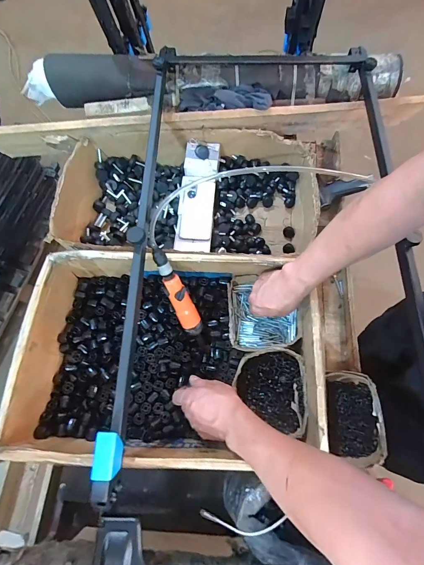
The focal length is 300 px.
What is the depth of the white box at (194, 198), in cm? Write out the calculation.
Opposite edges: (203, 142), (191, 252)
Actual span ≈ 27.2 cm
Span in the image = √((203 - 191)² + (252 - 142)²) = 111 px
Depth = focal length · actual span / span in the image = 300 · 27.2 / 111 = 73.5 cm
